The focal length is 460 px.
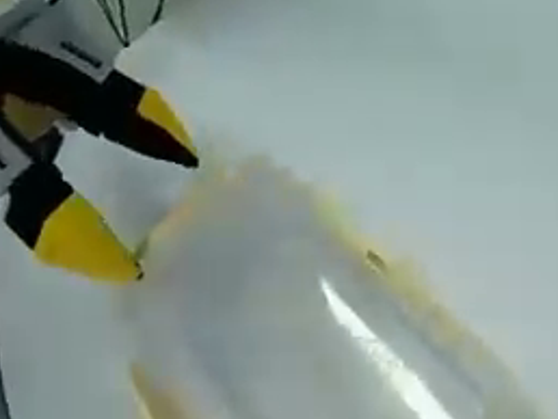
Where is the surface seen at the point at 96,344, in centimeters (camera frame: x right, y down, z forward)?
(-14.6, 9.3, 32.2)

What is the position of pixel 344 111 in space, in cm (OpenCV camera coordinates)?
(4.4, -7.1, 32.0)

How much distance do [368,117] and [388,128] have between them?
1.9cm

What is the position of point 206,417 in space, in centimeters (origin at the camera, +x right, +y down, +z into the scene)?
(-4.8, 11.6, 24.4)

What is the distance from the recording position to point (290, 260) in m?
0.27

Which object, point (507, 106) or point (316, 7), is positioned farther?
point (316, 7)

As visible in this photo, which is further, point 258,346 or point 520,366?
point 258,346

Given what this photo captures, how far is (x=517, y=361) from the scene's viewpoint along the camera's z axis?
180 millimetres

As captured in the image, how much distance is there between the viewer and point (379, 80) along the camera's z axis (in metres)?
0.32

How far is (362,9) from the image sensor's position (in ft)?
1.28

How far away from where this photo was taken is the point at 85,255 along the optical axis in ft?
0.59

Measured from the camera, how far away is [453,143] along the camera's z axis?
263mm

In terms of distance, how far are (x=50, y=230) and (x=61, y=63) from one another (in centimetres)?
9.1

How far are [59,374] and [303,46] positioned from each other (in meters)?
0.34

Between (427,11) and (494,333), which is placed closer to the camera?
(494,333)

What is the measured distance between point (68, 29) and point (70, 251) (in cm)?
205.4

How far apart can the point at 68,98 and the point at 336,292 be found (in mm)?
181

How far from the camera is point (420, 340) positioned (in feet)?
0.68

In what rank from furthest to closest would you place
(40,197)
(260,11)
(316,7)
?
(260,11)
(316,7)
(40,197)

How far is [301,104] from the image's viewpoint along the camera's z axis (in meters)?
0.34

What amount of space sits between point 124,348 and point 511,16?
1.254 feet

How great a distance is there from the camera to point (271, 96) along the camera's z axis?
1.211ft

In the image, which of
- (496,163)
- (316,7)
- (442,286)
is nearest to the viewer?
(442,286)
